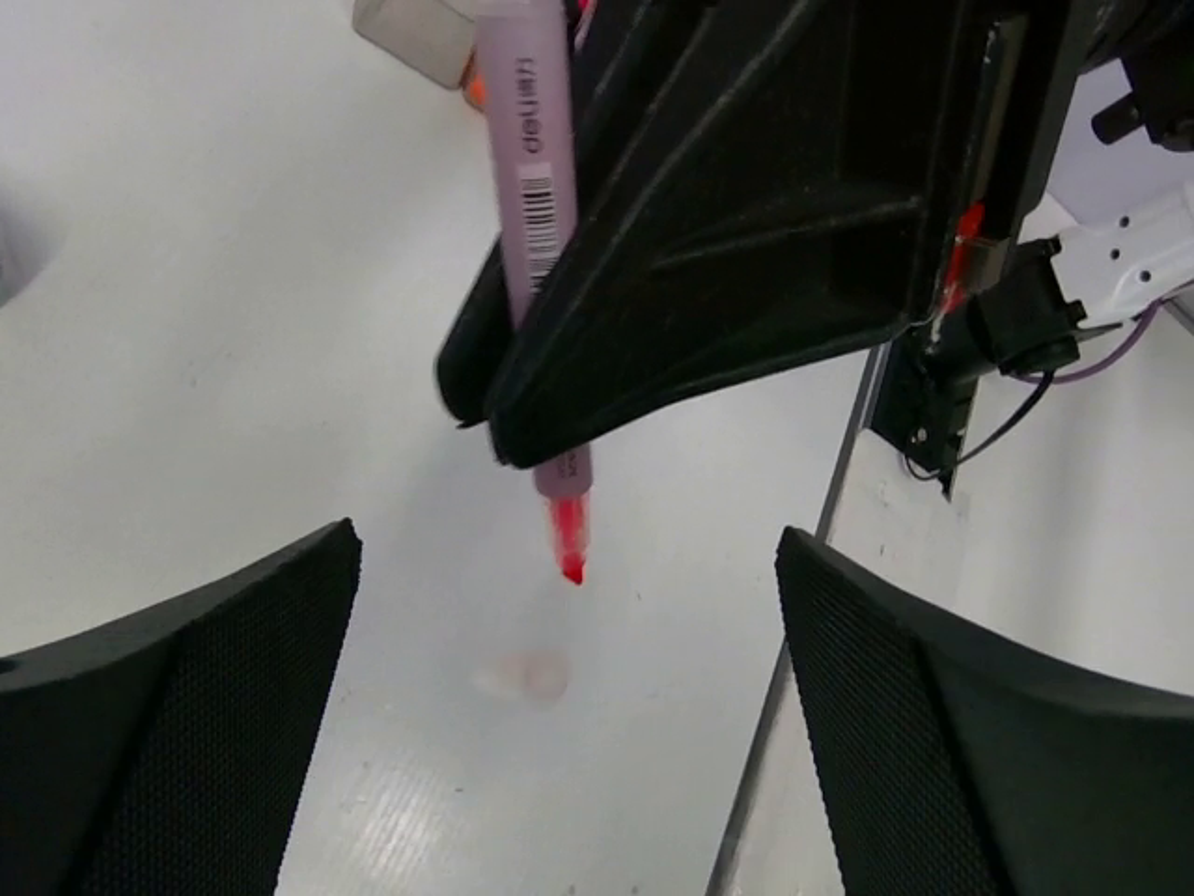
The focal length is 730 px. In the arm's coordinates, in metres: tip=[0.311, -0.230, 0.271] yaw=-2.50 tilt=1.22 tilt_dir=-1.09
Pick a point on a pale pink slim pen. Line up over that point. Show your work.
Pale pink slim pen: pixel (519, 32)
Where the gripper would land: (565, 539)
Gap right in the picture: about -0.035 m
Gap up in the picture: about 0.048 m
Picture right, in the arm's axes = (cos(yaw), sin(yaw)) = (cos(-2.50), sin(-2.50)) = (-0.801, -0.598)
Picture up, in the arm's axes = (-sin(yaw), cos(yaw)) = (0.598, -0.801)
Move = gap right * picture right + gap up * picture up = -0.035 * (-0.801, -0.598) + 0.048 * (0.598, -0.801) = (0.057, -0.018) m
New position = tip + move = (0.311, -0.230) + (0.057, -0.018) = (0.368, -0.248) m
Length of the move = sqrt(0.057^2 + (-0.018)^2) = 0.060 m
Lined up already (within 0.02 m)? 0.060 >= 0.02, so no
